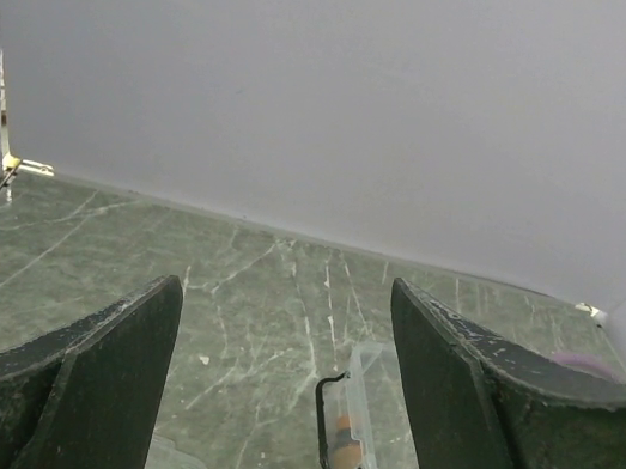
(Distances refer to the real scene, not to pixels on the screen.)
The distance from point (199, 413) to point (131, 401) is 46.1 centimeters.
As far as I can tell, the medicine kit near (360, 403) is 47.3 centimeters from the camera.
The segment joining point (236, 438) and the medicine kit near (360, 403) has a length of 15.7 centimeters.
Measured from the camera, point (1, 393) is 6.4 centimeters away.
